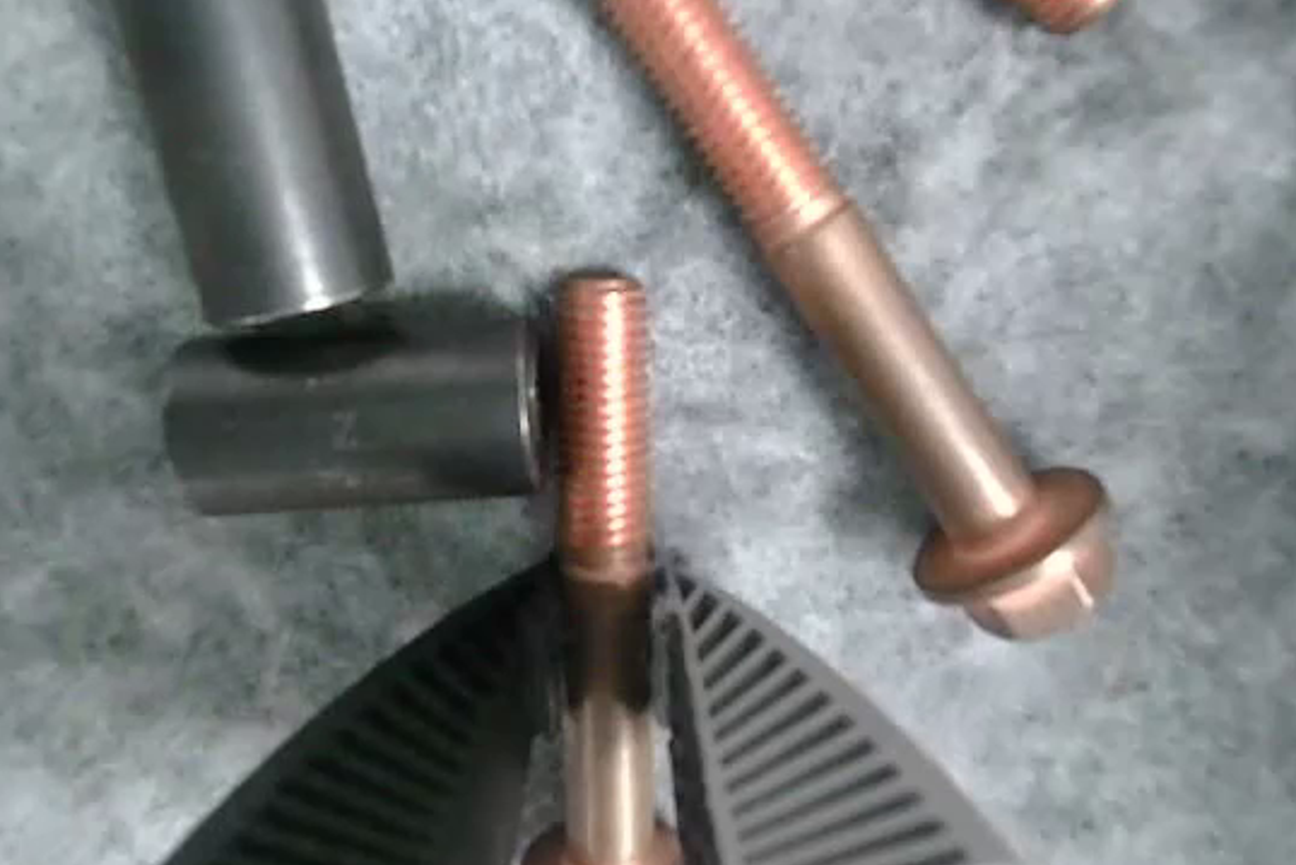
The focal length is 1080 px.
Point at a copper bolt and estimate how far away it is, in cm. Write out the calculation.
Location: (1020, 555)
Edges: (608, 16), (1076, 619)
Size in the image = √((1076 - 608)² + (619 - 16)²) = 763 px
Physical size ≈ 7.6 cm
Depth = focal length · physical size / size in the image = 1080 · 7.6 / 763 = 10.8 cm
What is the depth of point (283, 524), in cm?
12.3
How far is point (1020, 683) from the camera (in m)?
0.13
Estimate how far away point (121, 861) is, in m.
0.14
